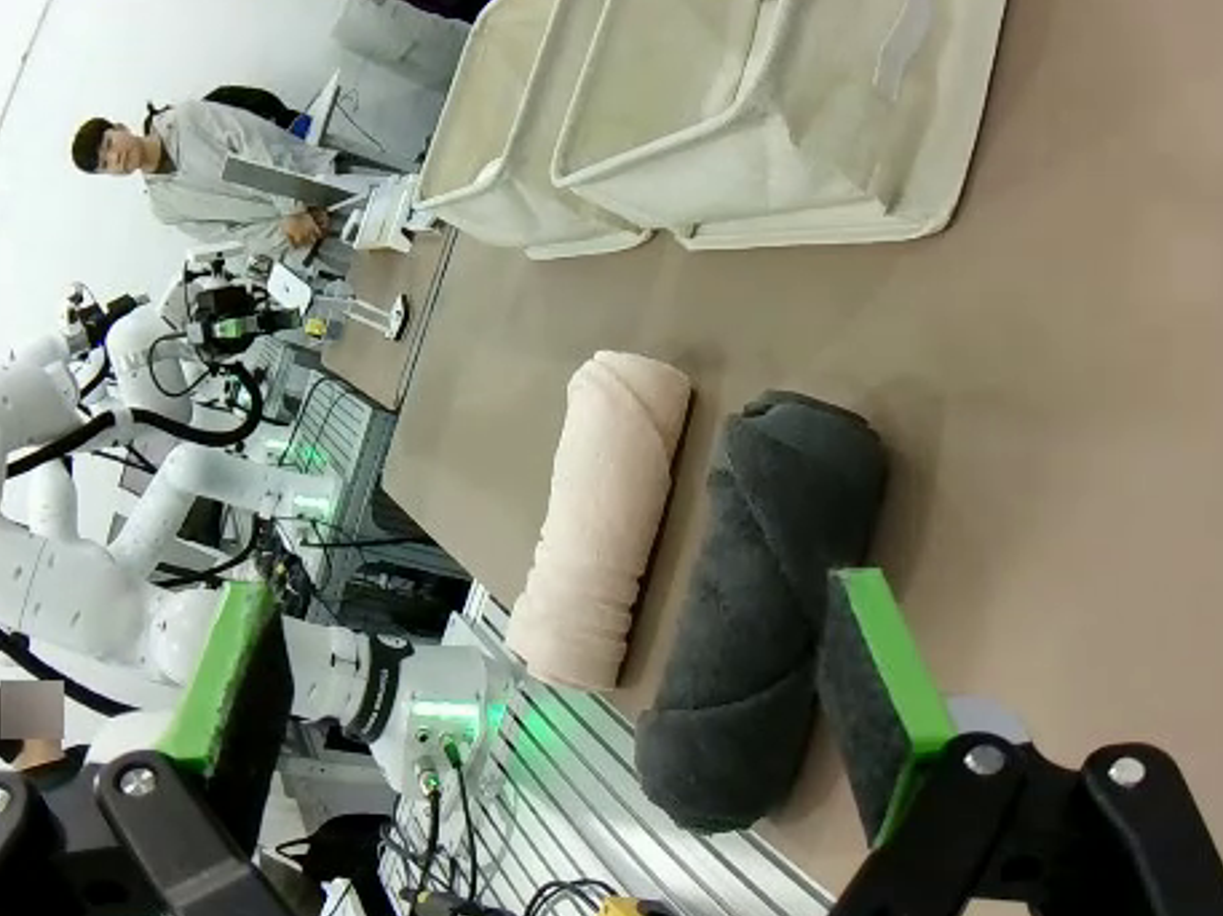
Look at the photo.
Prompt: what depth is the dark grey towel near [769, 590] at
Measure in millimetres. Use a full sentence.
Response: The depth of the dark grey towel near [769, 590] is 416 mm.

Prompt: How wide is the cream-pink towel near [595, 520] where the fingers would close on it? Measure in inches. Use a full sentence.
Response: The cream-pink towel near [595, 520] has a width of 3.0 in.

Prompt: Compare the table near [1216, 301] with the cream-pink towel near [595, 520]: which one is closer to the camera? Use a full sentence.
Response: Between the cream-pink towel near [595, 520] and the table near [1216, 301], the nearer to the camera turns out to be the table.

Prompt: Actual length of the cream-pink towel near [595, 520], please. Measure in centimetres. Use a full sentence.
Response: At full length, the cream-pink towel near [595, 520] measures close to 21.3 cm.

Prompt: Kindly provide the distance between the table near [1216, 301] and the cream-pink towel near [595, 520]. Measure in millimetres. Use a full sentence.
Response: Taking depth into account, the table near [1216, 301] and the cream-pink towel near [595, 520] are 384 mm apart.

